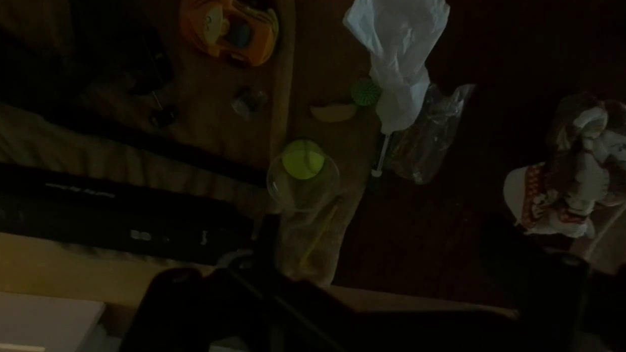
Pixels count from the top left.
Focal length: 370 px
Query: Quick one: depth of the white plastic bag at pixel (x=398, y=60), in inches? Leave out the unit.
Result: 18.2
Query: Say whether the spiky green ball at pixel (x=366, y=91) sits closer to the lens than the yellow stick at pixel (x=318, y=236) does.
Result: yes
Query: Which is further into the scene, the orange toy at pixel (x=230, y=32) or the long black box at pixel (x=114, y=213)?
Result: long black box
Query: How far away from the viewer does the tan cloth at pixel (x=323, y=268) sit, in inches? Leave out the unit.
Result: 27.2
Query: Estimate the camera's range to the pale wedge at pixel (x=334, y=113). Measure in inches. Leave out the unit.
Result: 20.8
